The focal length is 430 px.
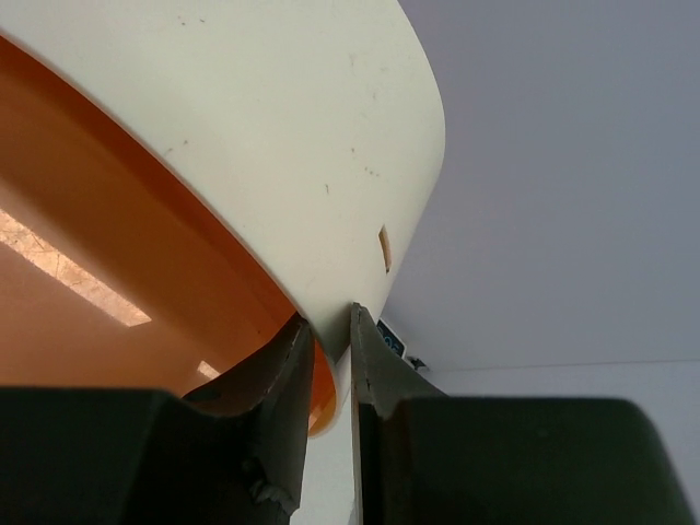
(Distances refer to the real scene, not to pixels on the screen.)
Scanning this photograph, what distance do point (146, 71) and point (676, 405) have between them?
0.49 m

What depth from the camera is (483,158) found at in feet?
1.08

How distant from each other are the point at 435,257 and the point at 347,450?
22.5 centimetres

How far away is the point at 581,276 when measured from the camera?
0.38 metres

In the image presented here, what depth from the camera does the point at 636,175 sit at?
0.973 ft

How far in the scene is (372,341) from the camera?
0.356 feet

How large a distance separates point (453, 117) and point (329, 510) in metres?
0.38

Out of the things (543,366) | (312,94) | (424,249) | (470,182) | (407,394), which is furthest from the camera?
(543,366)

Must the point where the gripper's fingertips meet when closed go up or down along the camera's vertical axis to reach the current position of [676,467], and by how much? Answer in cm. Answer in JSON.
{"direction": "down", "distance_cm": 15.4}

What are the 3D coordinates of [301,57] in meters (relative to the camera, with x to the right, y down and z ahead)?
(-0.014, -0.062, 0.125)

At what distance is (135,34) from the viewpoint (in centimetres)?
9.0

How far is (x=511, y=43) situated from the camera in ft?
0.86

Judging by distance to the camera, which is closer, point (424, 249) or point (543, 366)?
point (424, 249)

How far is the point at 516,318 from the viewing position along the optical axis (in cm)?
45.8

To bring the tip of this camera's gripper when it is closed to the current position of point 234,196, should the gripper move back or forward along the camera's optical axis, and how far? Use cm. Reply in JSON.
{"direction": "back", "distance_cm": 4.2}

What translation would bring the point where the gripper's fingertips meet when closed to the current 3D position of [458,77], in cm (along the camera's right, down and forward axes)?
(8.0, -14.8, 14.1)

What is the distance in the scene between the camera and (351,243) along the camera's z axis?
138 mm

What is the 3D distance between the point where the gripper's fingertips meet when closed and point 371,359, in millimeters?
55

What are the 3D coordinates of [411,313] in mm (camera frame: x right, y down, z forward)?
(75, 54, 523)

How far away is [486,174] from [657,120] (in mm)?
114

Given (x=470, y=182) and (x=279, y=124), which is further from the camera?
(x=470, y=182)

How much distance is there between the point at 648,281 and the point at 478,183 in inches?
6.66

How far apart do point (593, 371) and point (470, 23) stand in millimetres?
382

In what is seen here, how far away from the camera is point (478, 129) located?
314 mm

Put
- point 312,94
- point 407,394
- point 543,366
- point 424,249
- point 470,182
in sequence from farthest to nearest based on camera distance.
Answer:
point 543,366, point 424,249, point 470,182, point 312,94, point 407,394

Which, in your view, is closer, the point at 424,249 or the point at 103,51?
the point at 103,51

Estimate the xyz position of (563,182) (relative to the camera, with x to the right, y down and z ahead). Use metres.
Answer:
(0.161, -0.065, 0.320)
